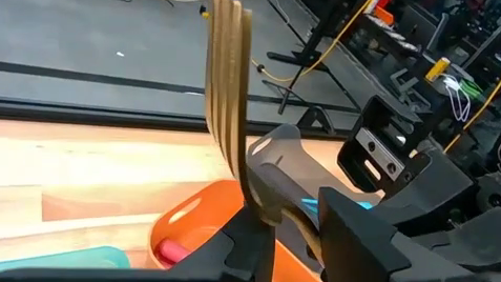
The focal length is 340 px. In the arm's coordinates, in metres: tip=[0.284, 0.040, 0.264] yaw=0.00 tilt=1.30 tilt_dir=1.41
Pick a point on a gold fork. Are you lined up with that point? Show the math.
Gold fork: pixel (266, 199)
Spot straight below the gripper: below the picture
Error right in the picture ≈ -0.014 m
Error up in the picture ≈ -0.011 m (measured in the arm's xy plane; from this camera angle, the point appears above the landing spot)
Picture right, in the arm's axes = (cos(yaw), sin(yaw)) = (cos(0.00), sin(0.00)) = (1.000, 0.000)
Picture up, in the arm's axes = (-sin(yaw), cos(yaw)) = (0.000, 1.000)
Move = error right × picture right + error up × picture up = -0.014 × (1.000, 0.000) + (-0.011) × (0.000, 1.000) = (-0.014, -0.011) m
New position = tip + move = (0.284, 0.040) + (-0.014, -0.011) = (0.270, 0.029) m
Length of the move = √((-0.014)² + (-0.011)²) = 0.018 m
Lined up (within 0.02 m)? 0.018 < 0.02, so yes
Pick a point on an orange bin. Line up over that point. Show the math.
Orange bin: pixel (191, 222)
Spot straight below the gripper: below the picture
Error right in the picture ≈ 0.031 m
Error up in the picture ≈ 0.177 m
Picture right, in the arm's axes = (cos(yaw), sin(yaw)) = (cos(0.00), sin(0.00)) = (1.000, 0.000)
Picture up, in the arm's axes = (-sin(yaw), cos(yaw)) = (0.000, 1.000)
Move = error right × picture right + error up × picture up = 0.031 × (1.000, 0.000) + 0.177 × (0.000, 1.000) = (0.031, 0.177) m
New position = tip + move = (0.284, 0.040) + (0.031, 0.177) = (0.315, 0.217) m
Length of the move = √(0.031² + 0.177²) = 0.180 m
Lined up to begin with (within 0.02 m)? 0.180 ≥ 0.02, so no
